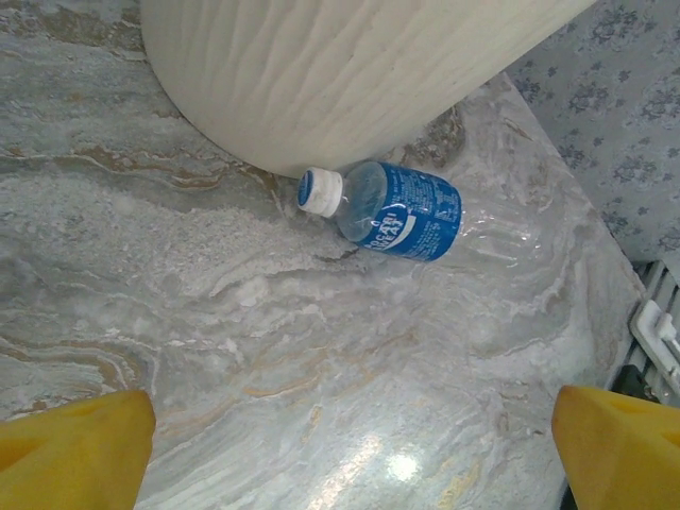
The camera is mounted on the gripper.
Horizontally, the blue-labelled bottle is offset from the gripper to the right.
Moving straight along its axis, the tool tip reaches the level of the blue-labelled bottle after 19.5 centimeters.
